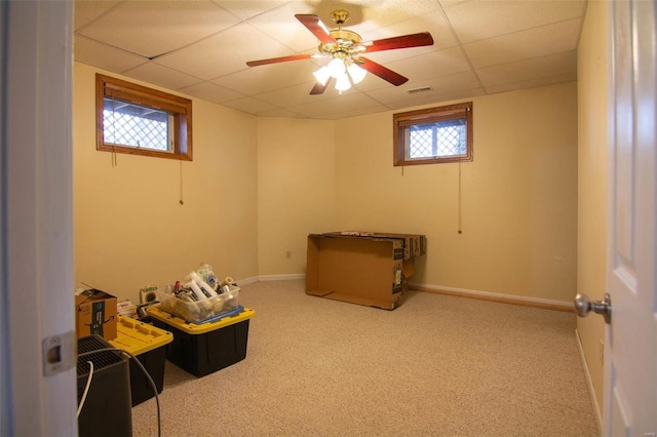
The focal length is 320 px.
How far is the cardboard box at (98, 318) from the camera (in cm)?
202.7
